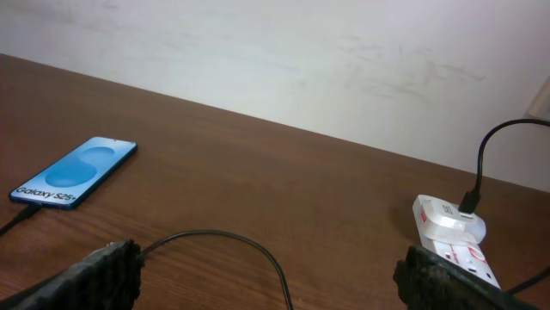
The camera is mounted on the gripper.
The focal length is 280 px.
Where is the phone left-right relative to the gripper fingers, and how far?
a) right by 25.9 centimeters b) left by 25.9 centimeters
b) left by 25.9 centimeters
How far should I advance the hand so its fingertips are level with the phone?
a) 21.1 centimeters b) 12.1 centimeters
a) 21.1 centimeters
